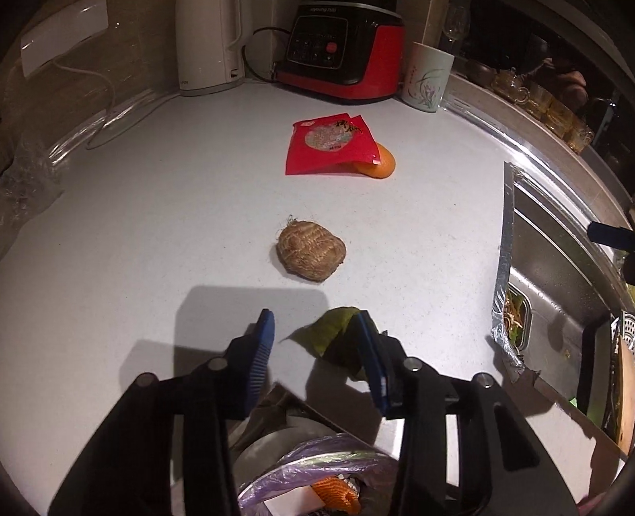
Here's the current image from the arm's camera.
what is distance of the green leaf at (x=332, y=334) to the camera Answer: Somewhere near 121 mm.
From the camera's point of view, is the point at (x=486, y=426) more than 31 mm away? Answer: yes
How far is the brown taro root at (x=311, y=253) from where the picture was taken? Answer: That's 145 mm.
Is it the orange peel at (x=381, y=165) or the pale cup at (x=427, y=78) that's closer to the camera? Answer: The orange peel is nearer.
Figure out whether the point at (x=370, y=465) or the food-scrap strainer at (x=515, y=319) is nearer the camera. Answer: The point at (x=370, y=465).
